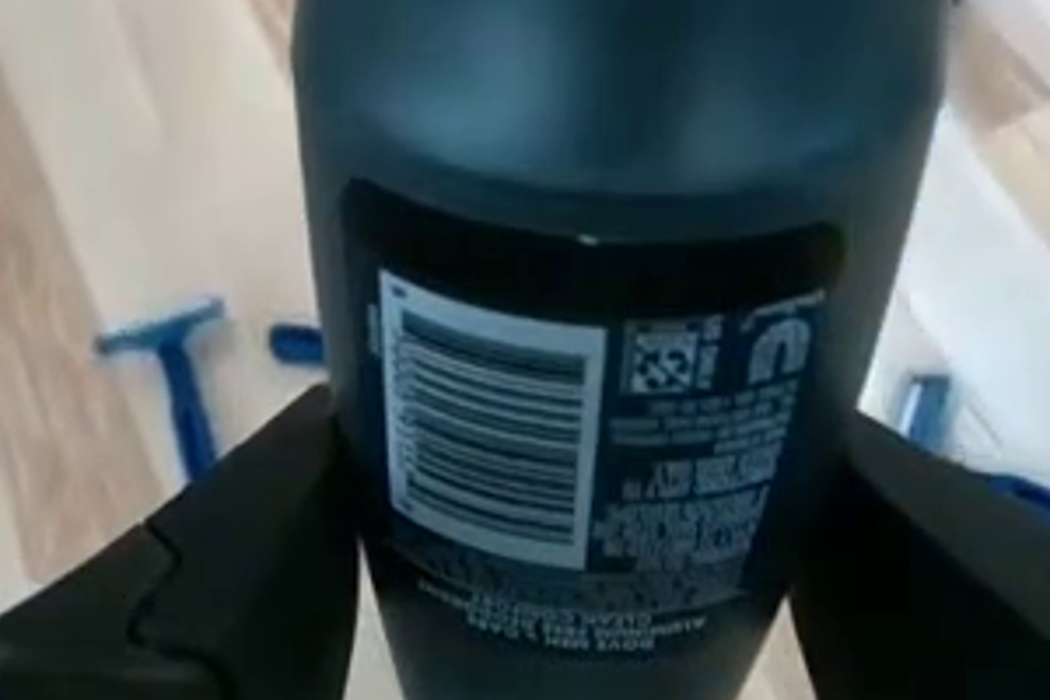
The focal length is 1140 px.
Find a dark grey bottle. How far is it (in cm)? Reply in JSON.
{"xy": [635, 131], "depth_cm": 6.2}
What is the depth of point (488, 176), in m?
0.065
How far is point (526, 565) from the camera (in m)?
0.080
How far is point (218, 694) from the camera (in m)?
0.062
